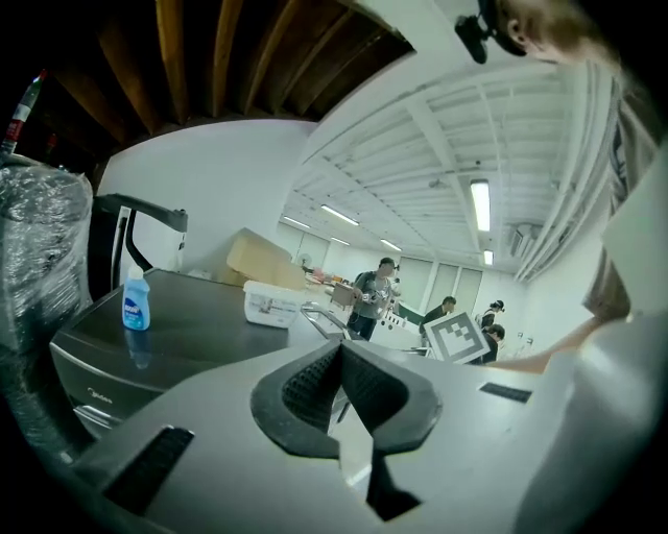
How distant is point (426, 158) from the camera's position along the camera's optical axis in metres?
1.582

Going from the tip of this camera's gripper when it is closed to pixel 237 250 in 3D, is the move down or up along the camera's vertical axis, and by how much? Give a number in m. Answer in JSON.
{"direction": "up", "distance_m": 0.136}

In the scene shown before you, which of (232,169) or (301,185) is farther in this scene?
(301,185)

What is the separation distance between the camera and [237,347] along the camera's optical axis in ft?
0.841

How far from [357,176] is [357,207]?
1275 mm

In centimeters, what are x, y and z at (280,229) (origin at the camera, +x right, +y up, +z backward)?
(-217.2, 133.8, -572.2)

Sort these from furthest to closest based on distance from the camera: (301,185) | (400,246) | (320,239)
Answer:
(320,239) → (400,246) → (301,185)

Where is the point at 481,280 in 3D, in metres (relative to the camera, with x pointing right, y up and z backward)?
(4.565, -0.480, -3.927)

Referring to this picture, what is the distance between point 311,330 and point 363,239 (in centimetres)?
502.3

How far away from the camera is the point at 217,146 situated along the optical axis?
0.965 meters

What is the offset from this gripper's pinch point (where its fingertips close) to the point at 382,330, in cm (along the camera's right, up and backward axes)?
(94.4, -132.0, -298.3)

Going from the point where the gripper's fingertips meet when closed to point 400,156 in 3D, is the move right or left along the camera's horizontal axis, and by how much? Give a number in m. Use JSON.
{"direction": "right", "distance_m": 0.820}

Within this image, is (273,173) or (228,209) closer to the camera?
(228,209)

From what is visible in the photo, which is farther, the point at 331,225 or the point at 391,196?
the point at 331,225

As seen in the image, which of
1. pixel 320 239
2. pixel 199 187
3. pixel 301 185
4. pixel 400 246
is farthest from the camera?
pixel 320 239

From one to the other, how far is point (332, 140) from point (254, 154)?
2.879 feet

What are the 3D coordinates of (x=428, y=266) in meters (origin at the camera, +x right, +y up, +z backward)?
(3.089, -0.053, -4.889)

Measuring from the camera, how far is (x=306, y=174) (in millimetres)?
2932

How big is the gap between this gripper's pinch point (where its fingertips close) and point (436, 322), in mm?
143

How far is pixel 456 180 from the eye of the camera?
1.453 meters

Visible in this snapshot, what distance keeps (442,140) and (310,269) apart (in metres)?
5.062

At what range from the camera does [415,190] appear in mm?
2333

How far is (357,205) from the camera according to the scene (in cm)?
375.1

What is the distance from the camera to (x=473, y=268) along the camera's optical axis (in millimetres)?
4219

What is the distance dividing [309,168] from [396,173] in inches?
61.88

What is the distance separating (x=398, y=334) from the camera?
2773 mm

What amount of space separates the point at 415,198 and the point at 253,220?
2.664 m
